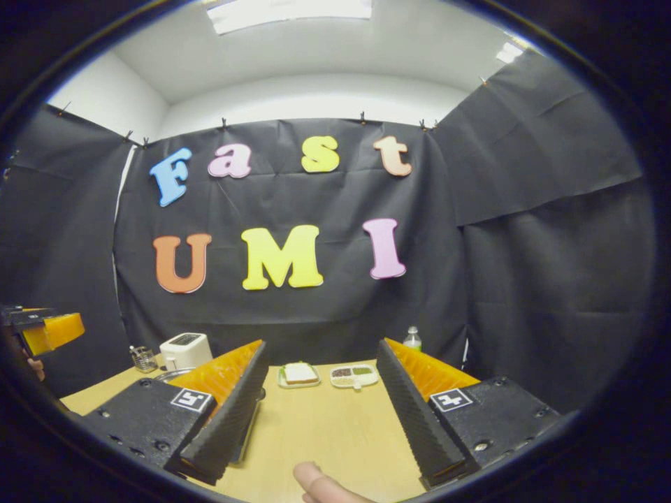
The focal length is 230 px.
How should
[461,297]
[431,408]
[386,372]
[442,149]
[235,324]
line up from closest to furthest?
[431,408] → [386,372] → [235,324] → [461,297] → [442,149]

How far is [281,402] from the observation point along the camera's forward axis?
20.29 inches

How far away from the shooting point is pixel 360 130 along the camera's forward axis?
1.184m

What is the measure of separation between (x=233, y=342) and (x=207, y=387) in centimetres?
96.4

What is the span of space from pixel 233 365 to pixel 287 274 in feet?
2.947

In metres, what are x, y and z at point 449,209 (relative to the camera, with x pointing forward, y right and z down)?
(1.078, 0.613, -0.253)

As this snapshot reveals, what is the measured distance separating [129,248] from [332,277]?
3.397ft

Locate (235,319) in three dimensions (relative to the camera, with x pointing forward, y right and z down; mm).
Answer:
(883, -440, 341)

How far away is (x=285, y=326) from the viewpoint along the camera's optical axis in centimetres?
91.8

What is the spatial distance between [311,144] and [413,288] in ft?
3.320

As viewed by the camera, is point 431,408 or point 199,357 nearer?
point 431,408

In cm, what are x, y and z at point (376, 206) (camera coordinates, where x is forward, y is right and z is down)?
(108.7, 20.4, -25.3)

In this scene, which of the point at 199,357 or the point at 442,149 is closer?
the point at 199,357

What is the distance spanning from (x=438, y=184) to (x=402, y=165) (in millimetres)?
234

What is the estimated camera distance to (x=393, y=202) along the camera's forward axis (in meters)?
1.090

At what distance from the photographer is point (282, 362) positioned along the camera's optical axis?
888mm

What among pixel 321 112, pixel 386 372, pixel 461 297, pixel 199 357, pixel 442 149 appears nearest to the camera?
pixel 386 372

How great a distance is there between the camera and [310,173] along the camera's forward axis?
3.570ft

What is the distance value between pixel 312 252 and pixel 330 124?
895mm

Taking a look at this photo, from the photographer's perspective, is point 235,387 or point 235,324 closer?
point 235,387

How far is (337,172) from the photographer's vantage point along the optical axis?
1.104m

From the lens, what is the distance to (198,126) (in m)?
1.130

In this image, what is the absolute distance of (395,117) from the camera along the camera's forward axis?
4.436 ft
